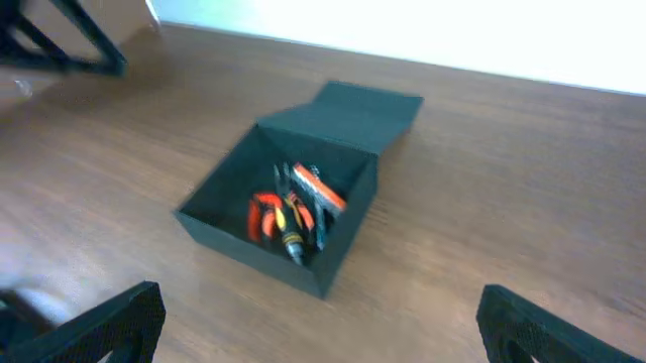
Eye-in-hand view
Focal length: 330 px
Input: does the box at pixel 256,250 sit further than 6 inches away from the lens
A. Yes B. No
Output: A.
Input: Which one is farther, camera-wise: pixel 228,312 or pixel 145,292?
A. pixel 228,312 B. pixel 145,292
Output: A.
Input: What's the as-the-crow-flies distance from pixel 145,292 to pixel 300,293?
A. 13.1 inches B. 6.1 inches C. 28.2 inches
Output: A.
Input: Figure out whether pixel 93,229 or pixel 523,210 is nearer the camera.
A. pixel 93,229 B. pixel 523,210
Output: B.
